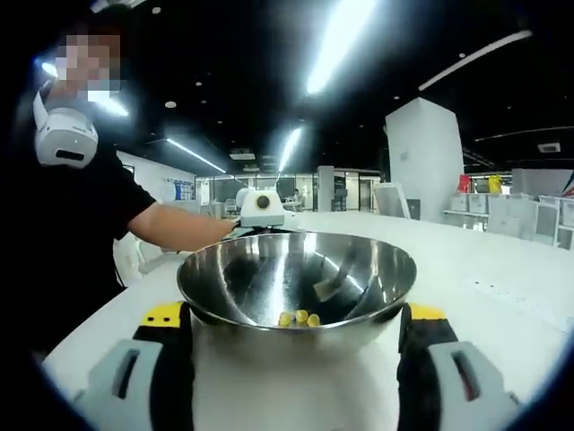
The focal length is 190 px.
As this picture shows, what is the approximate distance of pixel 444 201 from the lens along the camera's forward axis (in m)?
2.265

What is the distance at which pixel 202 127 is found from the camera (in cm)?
370.8

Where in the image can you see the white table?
[502, 287]

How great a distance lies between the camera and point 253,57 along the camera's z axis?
5.972 ft

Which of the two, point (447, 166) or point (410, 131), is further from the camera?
point (410, 131)

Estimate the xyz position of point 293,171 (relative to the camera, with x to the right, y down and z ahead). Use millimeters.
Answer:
(-104, -1505, 6276)

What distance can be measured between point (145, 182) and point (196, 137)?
2.533 m

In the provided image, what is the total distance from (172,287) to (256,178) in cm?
613.3

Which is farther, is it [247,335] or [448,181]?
[448,181]

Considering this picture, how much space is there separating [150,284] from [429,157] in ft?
10.512

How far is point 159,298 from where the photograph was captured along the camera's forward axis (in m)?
0.213

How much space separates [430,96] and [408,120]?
0.710 meters

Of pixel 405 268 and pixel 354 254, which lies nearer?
pixel 405 268

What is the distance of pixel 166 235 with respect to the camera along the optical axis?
0.352 meters

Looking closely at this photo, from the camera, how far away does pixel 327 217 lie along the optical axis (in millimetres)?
1347

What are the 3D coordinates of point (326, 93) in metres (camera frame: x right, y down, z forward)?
(0.531, -2.168, 2.812)

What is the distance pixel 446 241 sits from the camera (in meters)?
0.511

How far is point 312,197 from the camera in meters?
6.383
